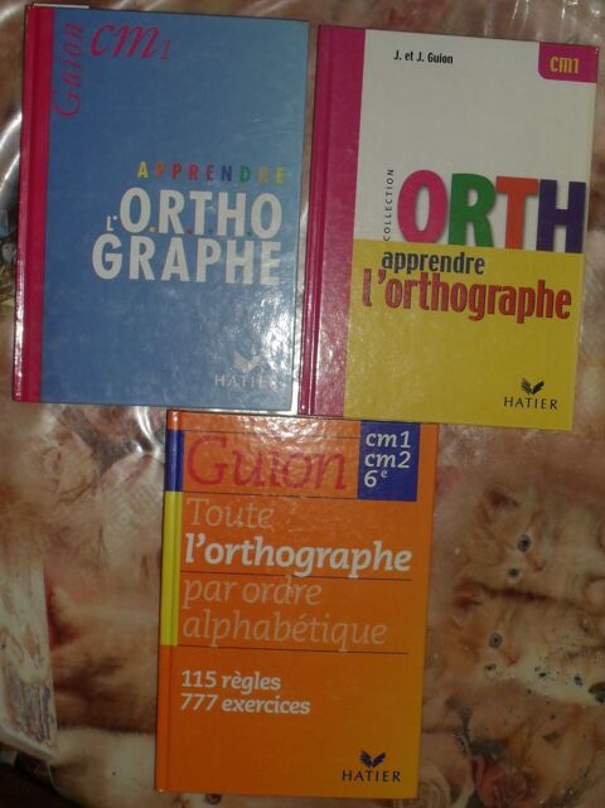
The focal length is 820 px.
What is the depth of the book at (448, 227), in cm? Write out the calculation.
Edges: (443, 34), (443, 421)
Physical size ≈ 24.9 cm
Size in pixels = 421 − 34 = 387 px
Depth = focal length × physical size / size in pixels = 820 × 24.9 / 387 = 52.8 cm
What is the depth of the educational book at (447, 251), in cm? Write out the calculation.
Edges: (457, 35), (430, 422)
Physical size ≈ 24.9 cm
Size in pixels = √((457 − 430)² + (422 − 35)²) = 388 px
Depth = focal length × physical size / size in pixels = 820 × 24.9 / 388 = 52.6 cm
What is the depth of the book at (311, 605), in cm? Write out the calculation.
Edges: (294, 417), (294, 797)
Physical size ≈ 24.9 cm
Size in pixels = 797 − 417 = 380 px
Depth = focal length × physical size / size in pixels = 820 × 24.9 / 380 = 53.7 cm
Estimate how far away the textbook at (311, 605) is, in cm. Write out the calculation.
Edges: (294, 417), (294, 797)
Physical size ≈ 24.9 cm
Size in pixels = 797 − 417 = 380 px
Depth = focal length × physical size / size in pixels = 820 × 24.9 / 380 = 53.7 cm
